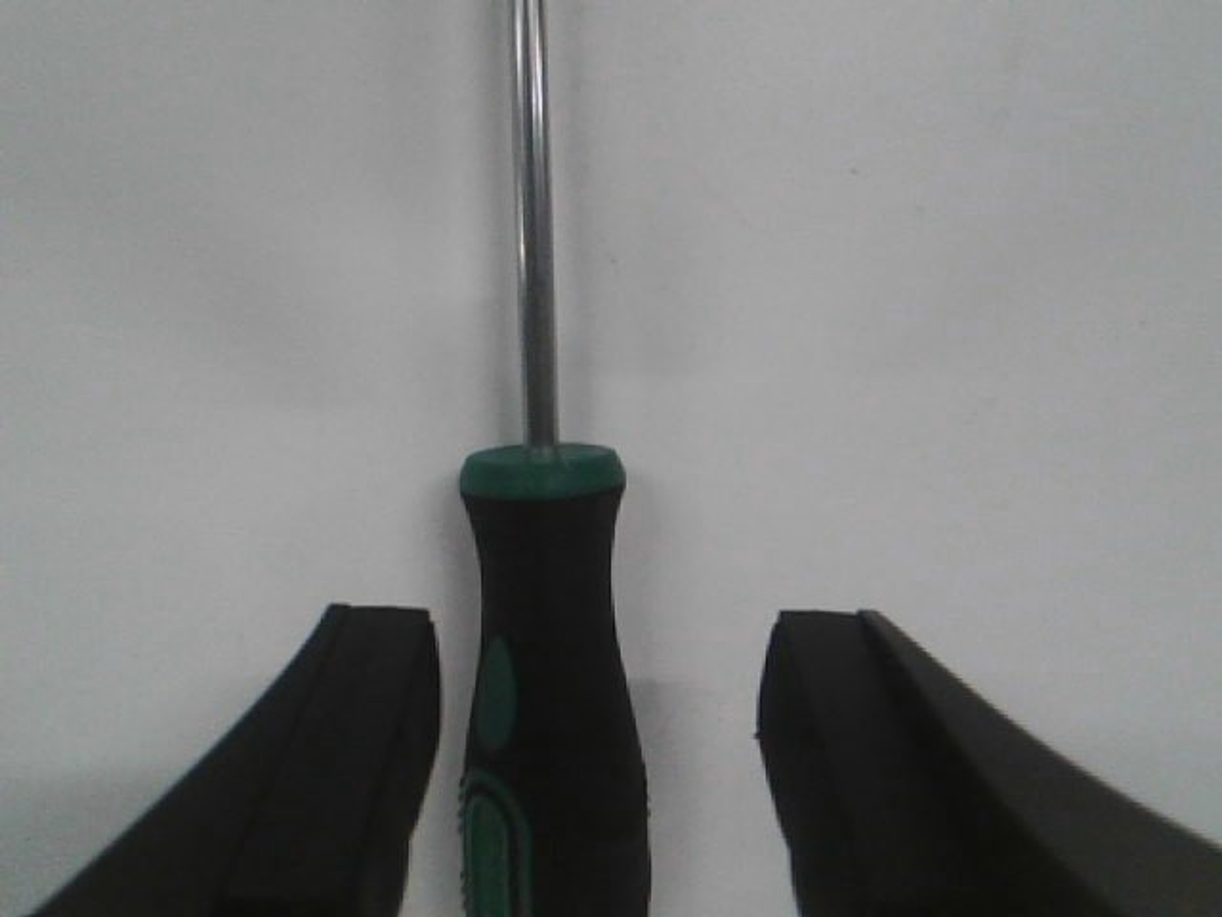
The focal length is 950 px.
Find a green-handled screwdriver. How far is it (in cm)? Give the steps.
Position in the image: (554, 774)
Opposite edges: (468, 459), (617, 458)
Apparent size = √((617 - 468)² + (459 - 458)²) = 149 px
Actual size ≈ 2.3 cm
Depth = focal length · actual size / apparent size = 950 · 2.3 / 149 = 14.7 cm
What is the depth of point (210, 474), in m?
0.162
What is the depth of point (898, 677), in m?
0.095
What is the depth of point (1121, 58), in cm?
17.3
